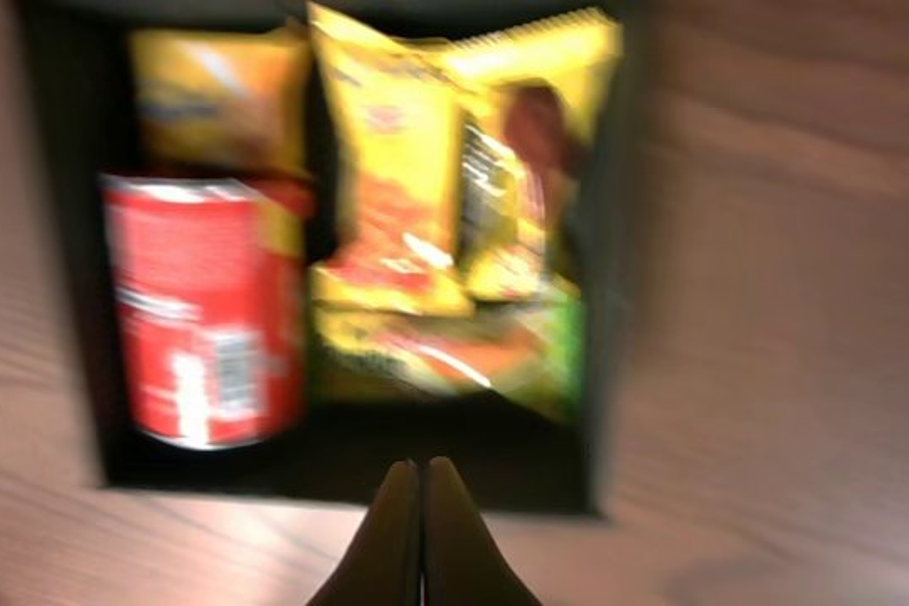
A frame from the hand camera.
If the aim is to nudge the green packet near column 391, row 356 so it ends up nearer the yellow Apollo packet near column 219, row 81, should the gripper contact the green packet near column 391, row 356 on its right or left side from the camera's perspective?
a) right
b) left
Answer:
a
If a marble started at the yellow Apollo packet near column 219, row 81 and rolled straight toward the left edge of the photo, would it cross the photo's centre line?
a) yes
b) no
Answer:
b
